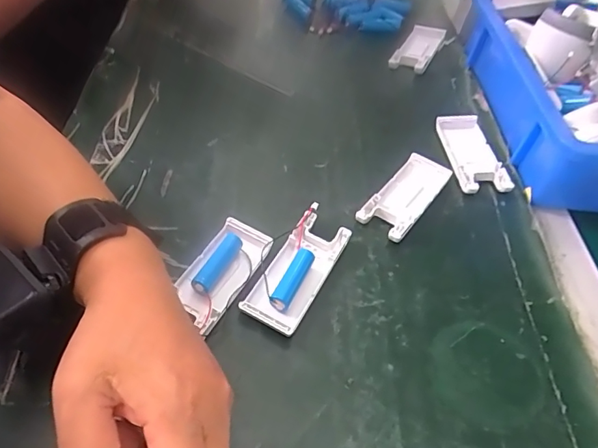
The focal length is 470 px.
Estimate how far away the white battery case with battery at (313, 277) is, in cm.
33.9
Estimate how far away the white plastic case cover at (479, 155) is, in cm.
44.2
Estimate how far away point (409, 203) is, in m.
0.399
